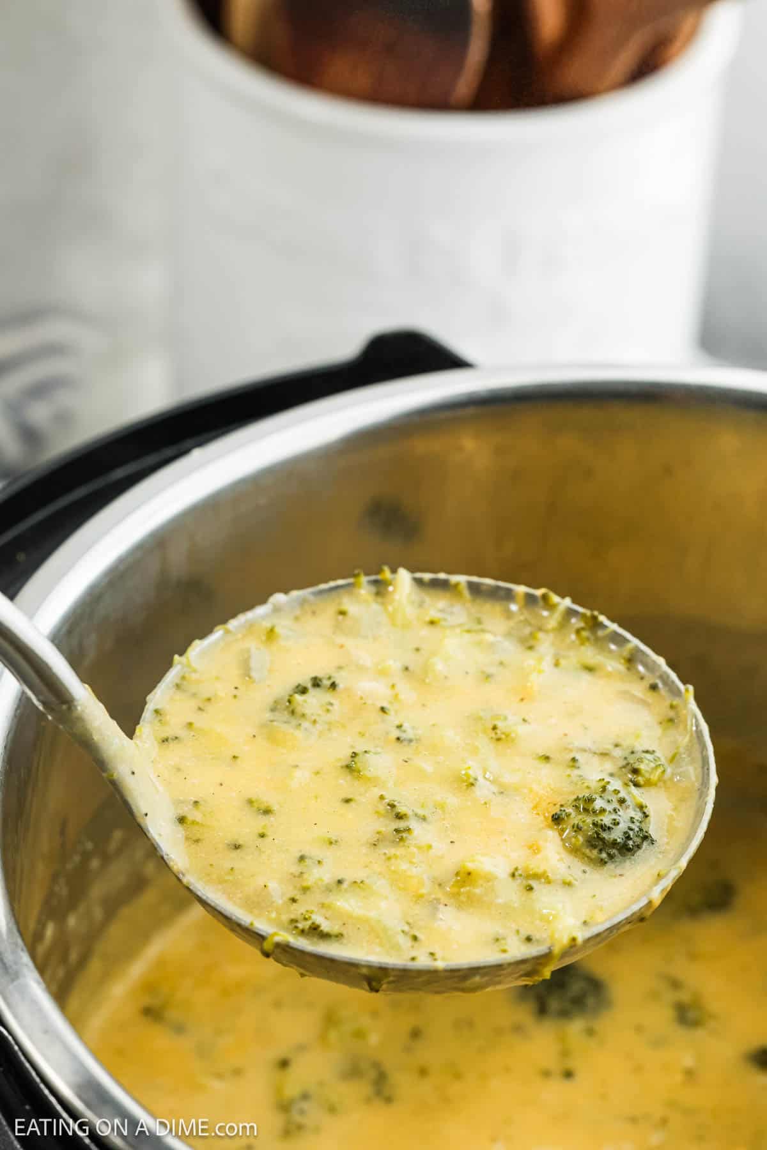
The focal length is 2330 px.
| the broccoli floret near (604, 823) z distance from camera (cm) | 40.1 |
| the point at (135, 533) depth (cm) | 45.5 |
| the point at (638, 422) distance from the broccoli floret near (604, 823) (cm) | 12.8 |
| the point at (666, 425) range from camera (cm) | 50.3 |
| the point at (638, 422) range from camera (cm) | 50.3 |
